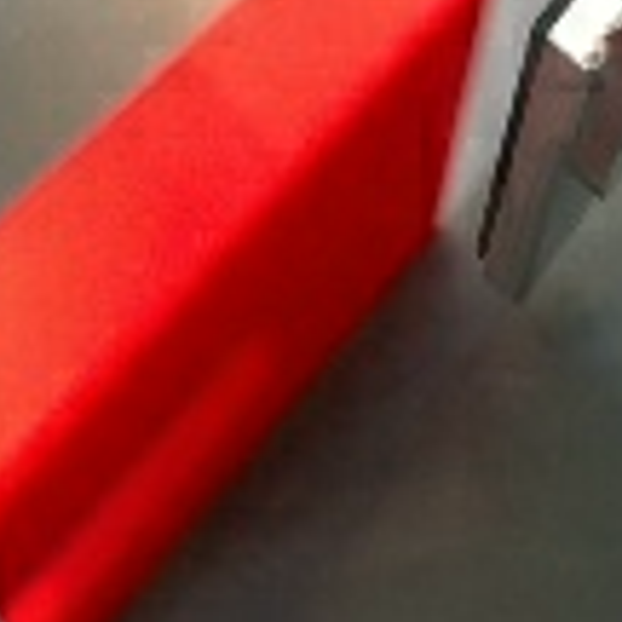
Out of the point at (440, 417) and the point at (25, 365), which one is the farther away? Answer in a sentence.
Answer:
That's the point at (440, 417).
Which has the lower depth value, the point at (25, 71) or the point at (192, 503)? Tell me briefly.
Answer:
The point at (192, 503), it seems.
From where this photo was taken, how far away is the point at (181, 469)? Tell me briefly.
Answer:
Estimated at 0.138 m.
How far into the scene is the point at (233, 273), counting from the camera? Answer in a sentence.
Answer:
It's about 0.120 m away.
